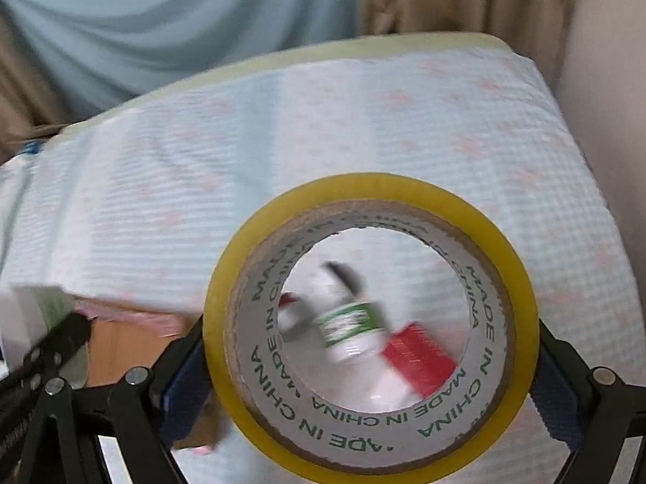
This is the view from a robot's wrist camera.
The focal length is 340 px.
Nearer to camera: the green label @ (345, 322), or the yellow tape roll? The yellow tape roll.
the green label @ (345, 322), width
[centimetres] Approximately 4.0 centimeters.
In the actual world, the green label @ (345, 322) is how far from the yellow tape roll @ (329, 445)? [centimetres] Approximately 30.4 centimeters.
